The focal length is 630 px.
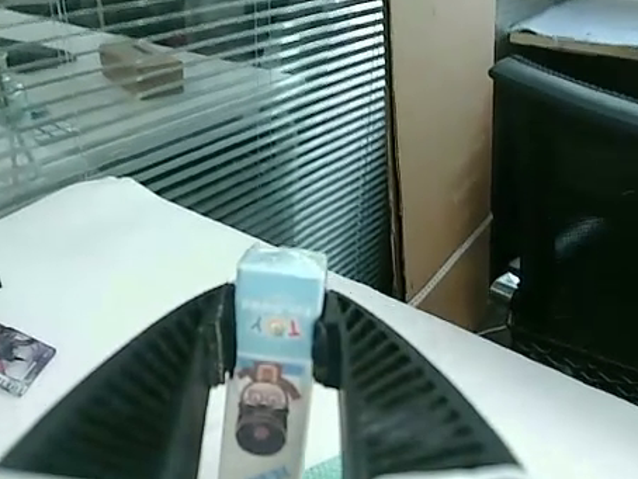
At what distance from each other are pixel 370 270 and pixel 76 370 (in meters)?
0.849

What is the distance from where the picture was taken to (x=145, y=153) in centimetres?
78.2

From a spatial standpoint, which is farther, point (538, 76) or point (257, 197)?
point (257, 197)

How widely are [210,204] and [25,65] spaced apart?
32.6cm

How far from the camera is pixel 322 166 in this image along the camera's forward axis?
3.480 ft

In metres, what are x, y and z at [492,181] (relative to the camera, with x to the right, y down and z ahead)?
(0.381, -0.127, 1.401)

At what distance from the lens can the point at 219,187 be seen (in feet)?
2.946

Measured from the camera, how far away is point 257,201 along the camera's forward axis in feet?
3.175

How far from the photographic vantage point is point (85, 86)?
2.264ft

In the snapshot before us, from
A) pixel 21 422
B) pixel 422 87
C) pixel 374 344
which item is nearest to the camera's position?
pixel 374 344

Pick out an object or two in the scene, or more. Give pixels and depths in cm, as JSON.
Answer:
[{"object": "small light-blue box", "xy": [267, 430], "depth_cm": 14.0}]

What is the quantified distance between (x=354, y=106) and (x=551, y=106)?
619mm

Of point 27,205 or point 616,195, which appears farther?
point 27,205

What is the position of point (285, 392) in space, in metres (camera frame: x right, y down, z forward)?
(-0.007, 0.033, 0.137)

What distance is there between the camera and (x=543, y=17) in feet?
4.764

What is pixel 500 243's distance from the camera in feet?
4.862

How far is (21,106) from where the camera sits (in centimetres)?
64.3

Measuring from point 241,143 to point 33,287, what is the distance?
405mm
